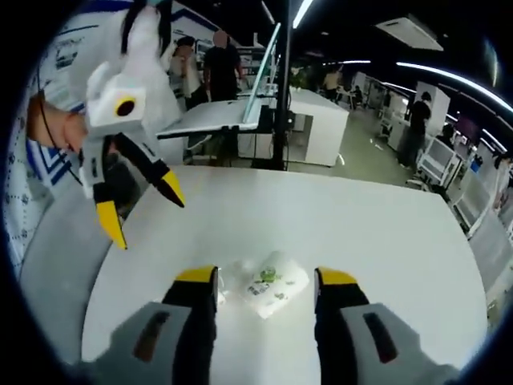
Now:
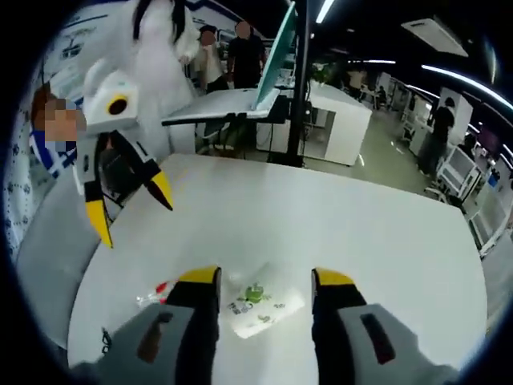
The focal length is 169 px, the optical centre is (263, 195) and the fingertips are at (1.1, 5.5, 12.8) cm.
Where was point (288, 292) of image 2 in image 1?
[296, 270]
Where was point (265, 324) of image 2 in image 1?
[281, 301]
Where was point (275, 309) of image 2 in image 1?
[287, 286]
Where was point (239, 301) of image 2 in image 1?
[256, 284]
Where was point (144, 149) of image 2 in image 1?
[151, 150]
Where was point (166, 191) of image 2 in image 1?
[177, 189]
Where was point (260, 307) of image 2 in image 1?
[274, 286]
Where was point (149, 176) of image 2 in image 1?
[159, 176]
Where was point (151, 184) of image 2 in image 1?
[161, 182]
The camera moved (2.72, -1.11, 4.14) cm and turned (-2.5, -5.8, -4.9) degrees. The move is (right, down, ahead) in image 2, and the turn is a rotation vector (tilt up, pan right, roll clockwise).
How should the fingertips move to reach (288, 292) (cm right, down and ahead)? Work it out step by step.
Match in image 1: (296, 270)
Lens distortion: too large to triangulate
Estimated depth: about 15.6 cm
Right of the camera: about 2.6 cm
Down from the camera: about 10.2 cm
From the fingertips = (right, down, depth) - fingertips = (2.6, 10.2, 15.6) - (1.1, 5.5, 12.8) = (1.5, 4.7, 2.8) cm
Would closing now pinch that exact spot? no
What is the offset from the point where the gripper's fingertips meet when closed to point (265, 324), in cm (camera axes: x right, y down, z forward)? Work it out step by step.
Match in image 1: (281, 301)
Lens distortion: too large to triangulate
Estimated depth: about 14.2 cm
Right of the camera: about 0.2 cm
Down from the camera: about 13.8 cm
From the fingertips = (right, down, depth) - fingertips = (0.2, 13.8, 14.2) - (1.1, 5.5, 12.8) = (-0.9, 8.3, 1.4) cm
Would closing now pinch that exact spot? no
